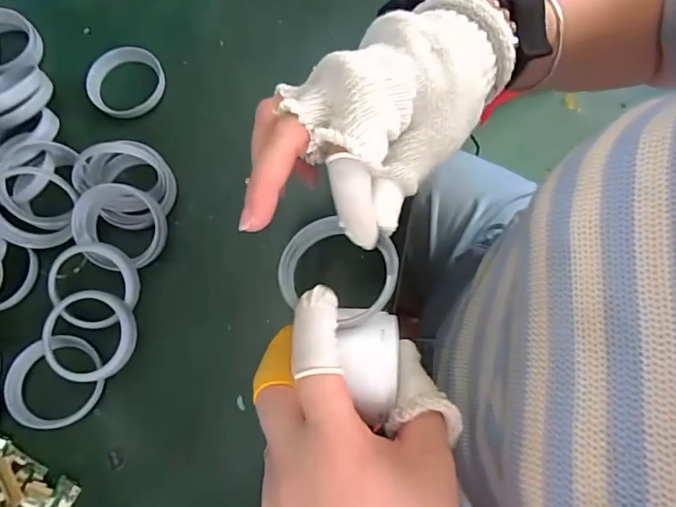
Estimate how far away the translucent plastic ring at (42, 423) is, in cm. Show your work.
Edges: (4, 381), (105, 381)
Real size ≈ 6.7 cm
Size in pixels = 105 - 4 = 101 px
Focal length ≈ 490 px
Distance from the camera = focal length * real size / size in pixels = 490 * 6.7 / 101 = 32.5 cm
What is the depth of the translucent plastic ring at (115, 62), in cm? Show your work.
Edges: (85, 82), (165, 82)
Real size ≈ 6.4 cm
Size in pixels = 165 - 85 = 80 px
Distance from the camera = focal length * real size / size in pixels = 490 * 6.4 / 80 = 39.2 cm
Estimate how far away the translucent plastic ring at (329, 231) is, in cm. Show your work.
Edges: (283, 250), (392, 295)
Real size ≈ 6.0 cm
Size in pixels = sqrt((392 - 283)^2 + (295 - 250)^2) = 118 px
Distance from the camera = focal length * real size / size in pixels = 490 * 6.0 / 118 = 24.9 cm
